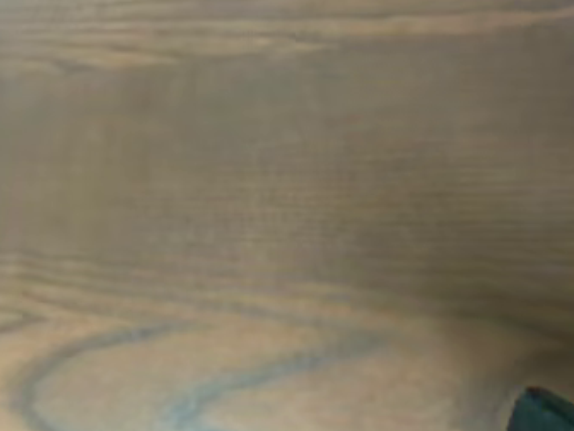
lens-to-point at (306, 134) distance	328 millimetres.
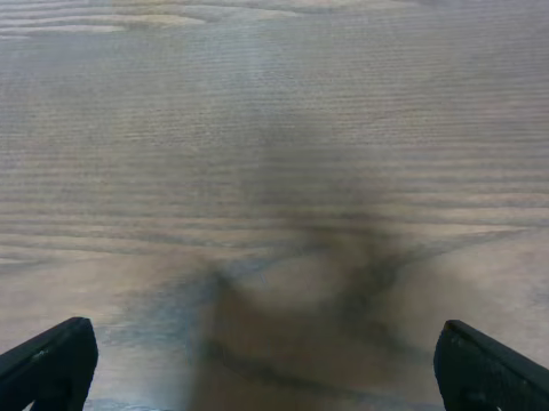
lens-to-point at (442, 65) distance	250 millimetres.
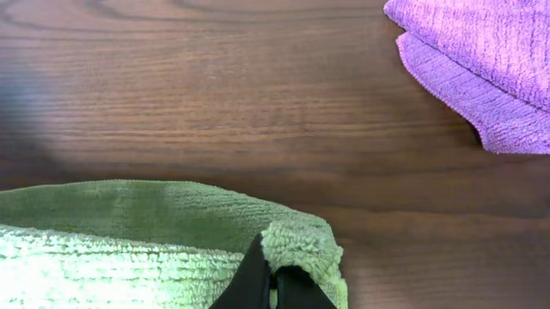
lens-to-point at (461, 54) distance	208 millimetres.
